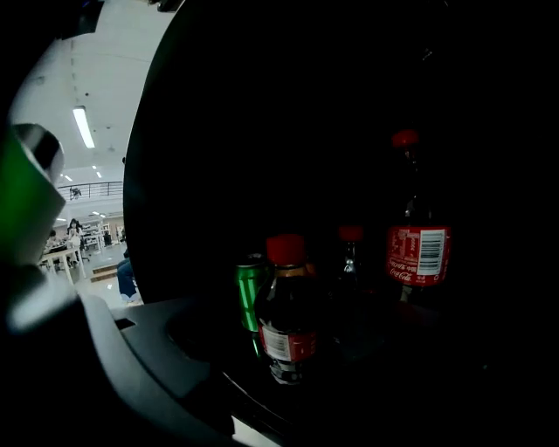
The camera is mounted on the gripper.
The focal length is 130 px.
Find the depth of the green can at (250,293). 161mm
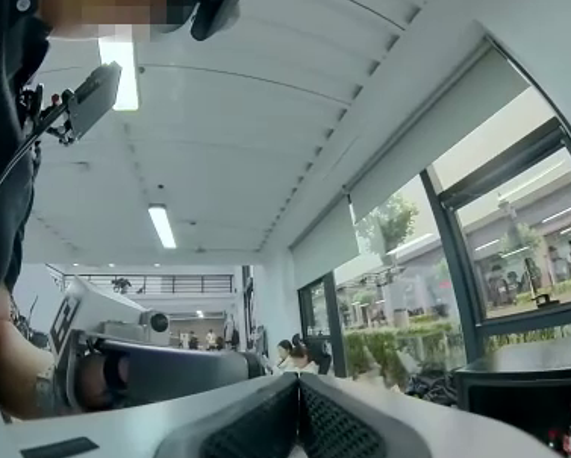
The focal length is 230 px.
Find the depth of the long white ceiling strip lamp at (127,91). 1105mm
